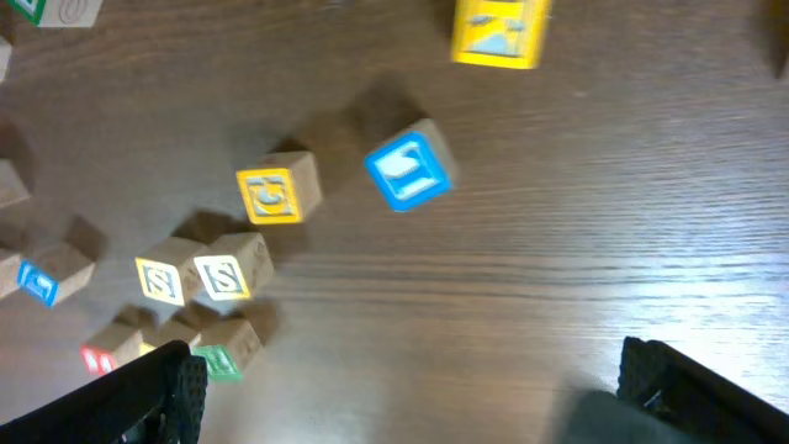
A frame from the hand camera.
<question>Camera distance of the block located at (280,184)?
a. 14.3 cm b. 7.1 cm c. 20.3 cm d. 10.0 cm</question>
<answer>c</answer>
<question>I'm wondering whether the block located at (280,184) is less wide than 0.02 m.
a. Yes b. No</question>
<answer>b</answer>
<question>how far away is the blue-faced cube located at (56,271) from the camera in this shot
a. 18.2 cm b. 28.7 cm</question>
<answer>b</answer>
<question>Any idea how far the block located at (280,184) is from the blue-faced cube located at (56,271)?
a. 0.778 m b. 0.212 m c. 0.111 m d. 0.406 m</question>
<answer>b</answer>
